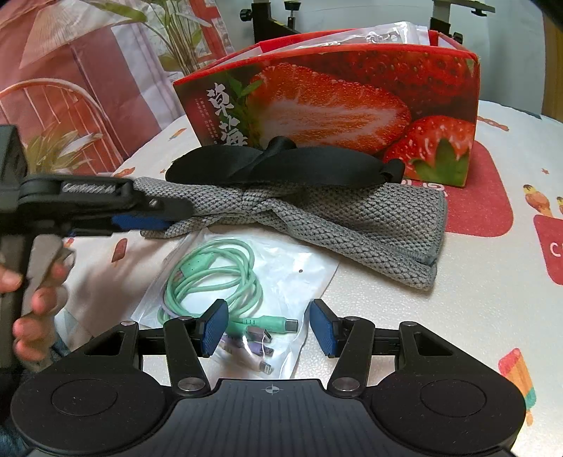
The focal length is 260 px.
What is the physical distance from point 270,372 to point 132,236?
237mm

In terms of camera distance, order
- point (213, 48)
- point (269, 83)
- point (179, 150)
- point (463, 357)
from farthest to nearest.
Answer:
1. point (213, 48)
2. point (179, 150)
3. point (269, 83)
4. point (463, 357)

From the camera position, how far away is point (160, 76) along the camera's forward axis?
50.0 cm

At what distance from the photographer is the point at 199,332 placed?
10.3 cm

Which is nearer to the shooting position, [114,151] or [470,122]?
[470,122]

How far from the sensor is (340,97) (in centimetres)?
18.9

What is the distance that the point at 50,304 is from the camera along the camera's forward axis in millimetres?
144

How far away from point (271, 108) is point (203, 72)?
0.083 meters

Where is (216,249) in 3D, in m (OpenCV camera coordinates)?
(-0.045, 0.004, 0.216)

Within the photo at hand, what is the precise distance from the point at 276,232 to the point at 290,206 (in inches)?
1.17

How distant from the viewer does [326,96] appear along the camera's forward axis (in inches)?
7.64

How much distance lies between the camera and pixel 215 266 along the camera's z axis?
20.9cm

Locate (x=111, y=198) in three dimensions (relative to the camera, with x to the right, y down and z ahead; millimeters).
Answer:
(-100, -30, 142)

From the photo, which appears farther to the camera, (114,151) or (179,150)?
(114,151)

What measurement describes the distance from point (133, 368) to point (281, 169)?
16.4 cm

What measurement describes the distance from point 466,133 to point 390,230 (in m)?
0.114

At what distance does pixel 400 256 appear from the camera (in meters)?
0.155

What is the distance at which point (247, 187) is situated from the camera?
0.211m

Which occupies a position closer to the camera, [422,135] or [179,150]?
[422,135]

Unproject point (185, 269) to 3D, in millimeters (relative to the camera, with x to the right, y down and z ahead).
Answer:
(-71, 21, 212)

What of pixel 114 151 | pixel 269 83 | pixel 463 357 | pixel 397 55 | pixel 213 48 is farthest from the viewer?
pixel 213 48

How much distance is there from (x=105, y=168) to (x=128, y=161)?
54 mm

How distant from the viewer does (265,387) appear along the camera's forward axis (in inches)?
2.41
